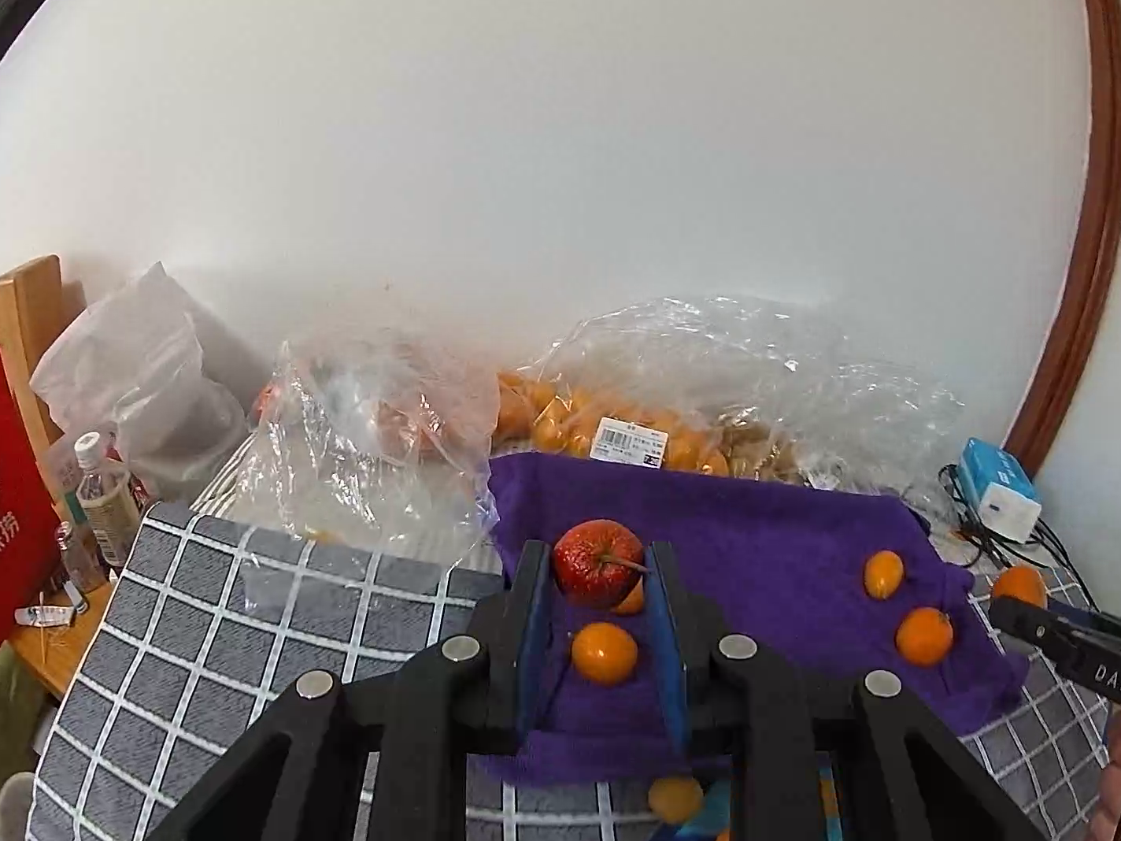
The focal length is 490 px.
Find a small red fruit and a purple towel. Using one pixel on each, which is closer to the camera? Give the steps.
Small red fruit: pixel (597, 559), depth ≈ 11.2 cm
Purple towel: pixel (781, 555), depth ≈ 33.4 cm
Comparison: 11.2 < 33.4
Closer: small red fruit
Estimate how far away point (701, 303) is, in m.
0.384
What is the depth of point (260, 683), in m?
0.173
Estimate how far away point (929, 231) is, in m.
0.414
